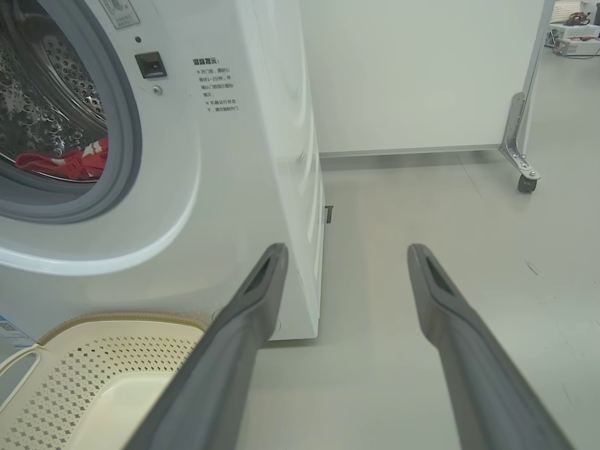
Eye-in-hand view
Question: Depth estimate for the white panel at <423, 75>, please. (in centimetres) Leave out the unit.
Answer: 78.3

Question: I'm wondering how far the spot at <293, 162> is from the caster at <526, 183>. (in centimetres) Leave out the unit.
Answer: 70.9

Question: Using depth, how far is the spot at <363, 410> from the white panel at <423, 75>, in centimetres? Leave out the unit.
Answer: 78.1

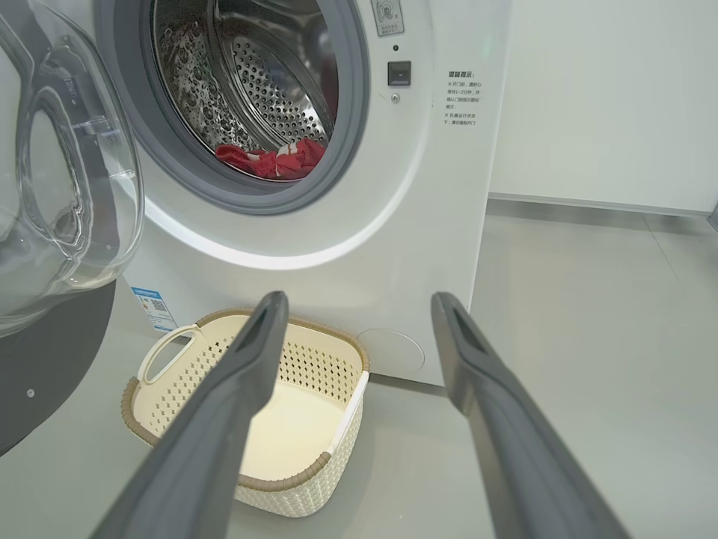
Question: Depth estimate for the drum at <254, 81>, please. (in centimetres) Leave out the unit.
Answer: 72.7

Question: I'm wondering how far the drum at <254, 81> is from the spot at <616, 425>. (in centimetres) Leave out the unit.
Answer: 84.9

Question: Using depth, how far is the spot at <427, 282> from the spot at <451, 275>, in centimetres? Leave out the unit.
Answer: 3.0

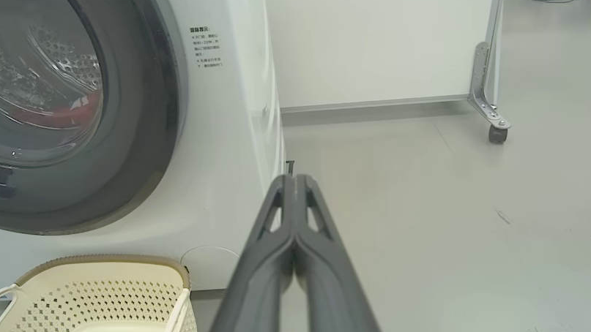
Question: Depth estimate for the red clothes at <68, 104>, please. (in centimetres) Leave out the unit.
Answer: 49.6

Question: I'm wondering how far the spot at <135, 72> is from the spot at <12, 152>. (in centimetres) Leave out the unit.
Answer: 25.7

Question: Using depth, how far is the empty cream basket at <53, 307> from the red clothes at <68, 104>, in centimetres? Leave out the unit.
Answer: 31.7

